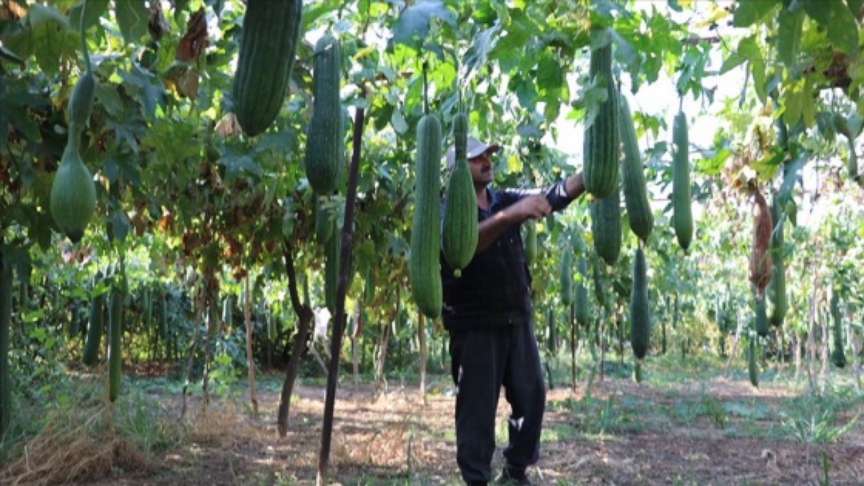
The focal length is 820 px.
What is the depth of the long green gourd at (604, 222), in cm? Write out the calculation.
Edges: (604, 197), (609, 264)
True size: about 21.4 cm
Apparent size = sqrt((609 - 604)^2 + (264 - 197)^2) = 67 px
Distance from the camera = focal length * true size / apparent size = 820 * 21.4 / 67 = 261.9 cm
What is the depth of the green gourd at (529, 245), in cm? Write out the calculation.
Edges: (528, 219), (531, 265)
True size: about 34.0 cm
Apparent size = sqrt((531 - 528)^2 + (265 - 219)^2) = 46 px
Distance from the camera = focal length * true size / apparent size = 820 * 34.0 / 46 = 606.1 cm
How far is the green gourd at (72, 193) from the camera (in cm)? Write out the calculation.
Edges: (80, 137), (61, 231)
True size: about 23.0 cm
Apparent size = sqrt((80 - 61)^2 + (231 - 137)^2) = 96 px
Distance from the camera = focal length * true size / apparent size = 820 * 23.0 / 96 = 196.5 cm
